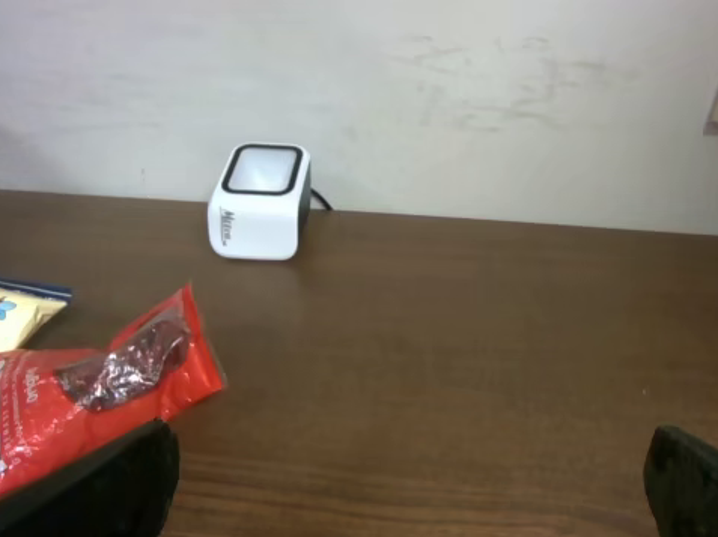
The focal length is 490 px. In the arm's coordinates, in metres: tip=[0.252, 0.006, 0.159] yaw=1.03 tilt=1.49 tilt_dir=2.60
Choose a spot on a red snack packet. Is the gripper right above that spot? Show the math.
Red snack packet: at (33, 406)
Where the gripper would land: below the image
Offset right in the image: about -0.204 m
Offset up in the image: about 0.130 m
Image right, in the arm's axes = (cos(yaw), sin(yaw)) = (cos(1.03), sin(1.03)) = (0.515, 0.857)
Image up, in the arm's axes = (-sin(yaw), cos(yaw)) = (-0.857, 0.515)
Move = offset right * image right + offset up * image up = -0.204 * (0.515, 0.857) + 0.130 * (-0.857, 0.515) = (-0.216, -0.108) m
Goal = tip + move = (0.252, 0.006) + (-0.216, -0.108) = (0.036, -0.102) m
Distance to move = sqrt((-0.216)^2 + (-0.108)^2) = 0.241 m
Lined up (within 0.02 m)? 0.241 >= 0.02, so no
